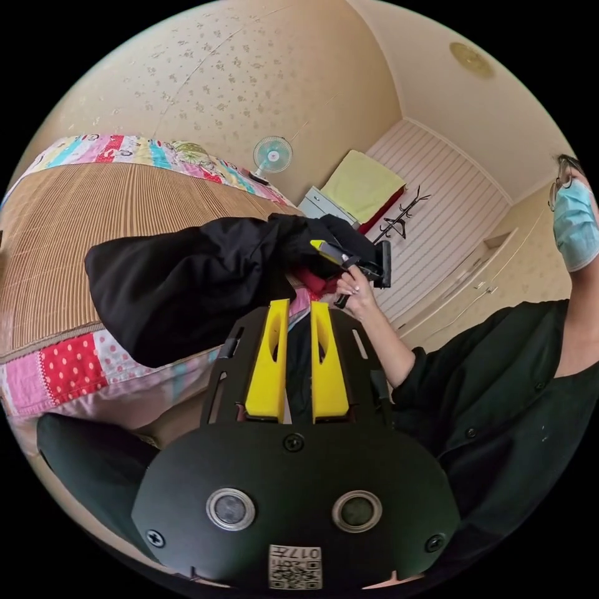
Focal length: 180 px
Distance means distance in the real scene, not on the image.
[request] Distance of the spot at (321, 165) relative to the spot at (306, 175)?
[reply] about 0.33 m
[request] What's the front-to-back distance from the spot at (173, 186) to the spot at (456, 264), relative to the camera?
[reply] about 1.80 m
[request] Find the distance between the spot at (454, 256) and the camera.
[reply] about 2.27 m
[request] Is the distance from the camera to the spot at (321, 165) smaller than the distance from the camera to the spot at (327, 384)? Return a boolean.
[reply] false
